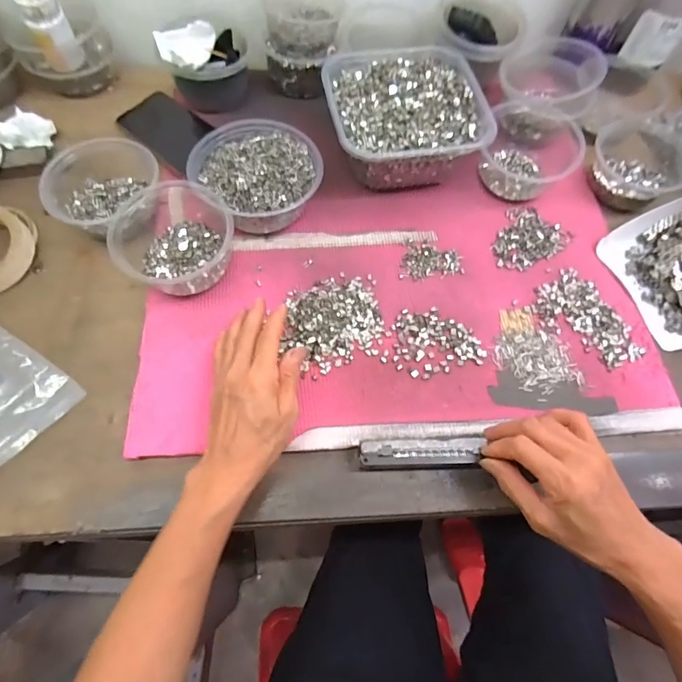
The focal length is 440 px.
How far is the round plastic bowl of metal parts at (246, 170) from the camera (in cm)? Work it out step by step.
Edge pixels: (212, 131), (297, 219)
Physical size ≈ 13.6 cm
Size in pixels = √((297 - 212)² + (219 - 131)²) = 122 px
Depth = focal length · physical size / size in pixels = 440 · 13.6 / 122 = 49.0 cm
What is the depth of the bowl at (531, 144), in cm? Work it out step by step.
Edge pixels: (482, 150), (586, 150)
Physical size ≈ 12.5 cm
Size in pixels = 586 - 482 = 104 px
Depth = focal length · physical size / size in pixels = 440 · 12.5 / 104 = 52.9 cm
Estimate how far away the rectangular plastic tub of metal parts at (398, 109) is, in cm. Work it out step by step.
Edge pixels: (331, 119), (494, 119)
Physical size ≈ 19.6 cm
Size in pixels = 494 - 331 = 163 px
Depth = focal length · physical size / size in pixels = 440 · 19.6 / 163 = 52.9 cm
